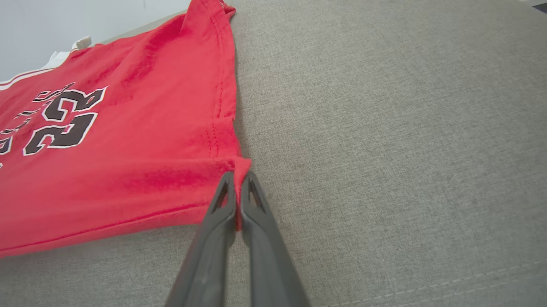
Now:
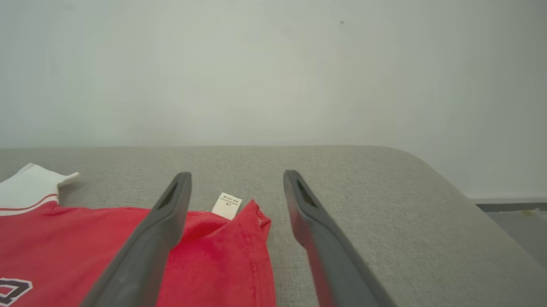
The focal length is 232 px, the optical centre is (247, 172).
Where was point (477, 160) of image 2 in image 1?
out of view
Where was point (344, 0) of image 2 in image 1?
out of view
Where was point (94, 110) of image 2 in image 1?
[62, 22]
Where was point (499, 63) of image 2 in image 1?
out of view
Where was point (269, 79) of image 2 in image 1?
out of view
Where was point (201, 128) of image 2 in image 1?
[171, 6]
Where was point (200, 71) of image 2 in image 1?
out of view
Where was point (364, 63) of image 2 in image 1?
out of view
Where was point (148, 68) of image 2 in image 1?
out of view
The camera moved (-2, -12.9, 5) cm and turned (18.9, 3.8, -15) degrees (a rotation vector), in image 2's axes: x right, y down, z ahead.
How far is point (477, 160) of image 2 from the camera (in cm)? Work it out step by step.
Match in image 1: out of view, so can't triangulate
Depth ≈ 61.4 cm
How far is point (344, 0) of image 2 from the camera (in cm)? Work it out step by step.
Match in image 1: out of view, so can't triangulate
Depth ≈ 44.2 cm
